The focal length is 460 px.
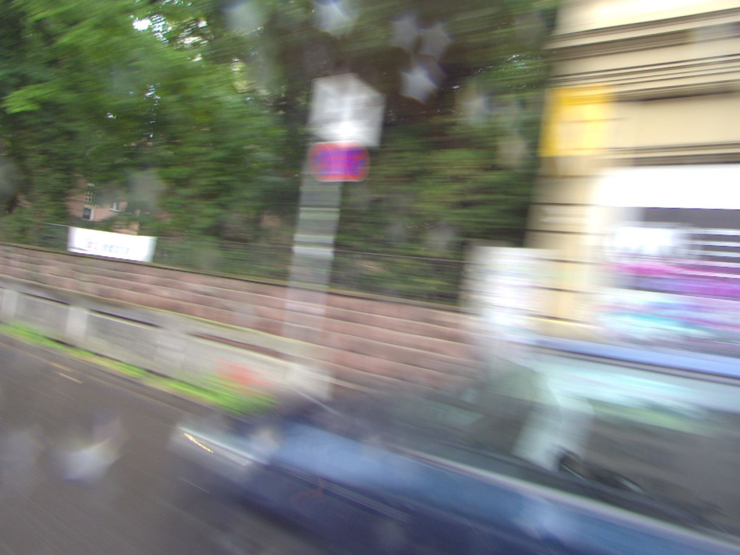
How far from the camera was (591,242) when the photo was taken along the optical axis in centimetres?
522

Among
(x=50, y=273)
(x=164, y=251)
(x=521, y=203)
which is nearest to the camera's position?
(x=521, y=203)

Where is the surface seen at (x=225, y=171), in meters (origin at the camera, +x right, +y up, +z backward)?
(-2.87, 2.03, -9.07)

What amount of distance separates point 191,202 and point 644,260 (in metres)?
8.31

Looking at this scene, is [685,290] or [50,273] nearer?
[685,290]

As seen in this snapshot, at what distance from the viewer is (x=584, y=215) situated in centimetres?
522

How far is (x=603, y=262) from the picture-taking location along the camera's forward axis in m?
5.35

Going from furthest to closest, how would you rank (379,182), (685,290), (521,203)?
1. (379,182)
2. (521,203)
3. (685,290)

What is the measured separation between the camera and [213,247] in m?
8.86

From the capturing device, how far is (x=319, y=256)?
750 centimetres

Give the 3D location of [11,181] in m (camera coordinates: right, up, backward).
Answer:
(-12.60, 3.23, -15.81)

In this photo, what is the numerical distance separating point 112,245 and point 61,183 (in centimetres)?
309

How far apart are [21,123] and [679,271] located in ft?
45.8

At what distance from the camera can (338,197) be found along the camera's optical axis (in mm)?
7280

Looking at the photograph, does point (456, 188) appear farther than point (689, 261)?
Yes

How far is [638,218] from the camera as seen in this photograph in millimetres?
5188

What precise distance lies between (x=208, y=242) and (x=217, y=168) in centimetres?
143

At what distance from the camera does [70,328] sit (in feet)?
21.9

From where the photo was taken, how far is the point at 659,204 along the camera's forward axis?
5.13 metres

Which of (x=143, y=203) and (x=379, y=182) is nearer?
(x=379, y=182)

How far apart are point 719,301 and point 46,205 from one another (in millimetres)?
14096

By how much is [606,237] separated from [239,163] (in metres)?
6.96

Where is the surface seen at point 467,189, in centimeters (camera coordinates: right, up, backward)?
(134, 116, -635)
